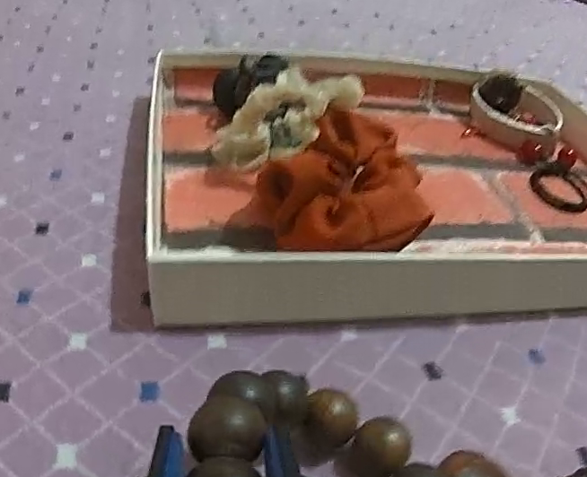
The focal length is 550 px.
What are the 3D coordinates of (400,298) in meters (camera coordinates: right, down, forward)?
(0.044, 0.023, 0.220)

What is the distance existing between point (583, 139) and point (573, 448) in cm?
30.0

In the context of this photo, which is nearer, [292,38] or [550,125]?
[550,125]

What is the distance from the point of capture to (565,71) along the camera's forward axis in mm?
604

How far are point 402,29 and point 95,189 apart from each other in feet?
1.486

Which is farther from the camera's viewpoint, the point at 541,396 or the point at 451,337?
the point at 451,337

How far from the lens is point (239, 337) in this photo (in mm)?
211

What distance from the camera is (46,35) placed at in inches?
19.98

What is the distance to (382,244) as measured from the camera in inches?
9.05

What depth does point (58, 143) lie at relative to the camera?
323mm

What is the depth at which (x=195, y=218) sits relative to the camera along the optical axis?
26.9 centimetres

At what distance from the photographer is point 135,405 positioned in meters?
0.178

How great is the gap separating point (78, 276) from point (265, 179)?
0.093 m

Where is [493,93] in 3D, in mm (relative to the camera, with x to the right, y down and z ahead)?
(159, -116, 408)

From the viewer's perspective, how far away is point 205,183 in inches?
11.69

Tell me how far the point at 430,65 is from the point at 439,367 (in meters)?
0.286

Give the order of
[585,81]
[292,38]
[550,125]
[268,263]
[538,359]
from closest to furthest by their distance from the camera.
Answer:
[268,263]
[538,359]
[550,125]
[292,38]
[585,81]

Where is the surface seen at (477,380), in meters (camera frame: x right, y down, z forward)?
(0.074, 0.055, 0.207)

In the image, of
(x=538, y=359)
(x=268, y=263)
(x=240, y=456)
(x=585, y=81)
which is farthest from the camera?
(x=585, y=81)

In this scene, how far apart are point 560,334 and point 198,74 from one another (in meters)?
0.293

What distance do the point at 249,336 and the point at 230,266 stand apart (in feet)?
0.108

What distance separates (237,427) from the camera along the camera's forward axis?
111 millimetres

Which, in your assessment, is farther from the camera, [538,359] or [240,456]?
[538,359]
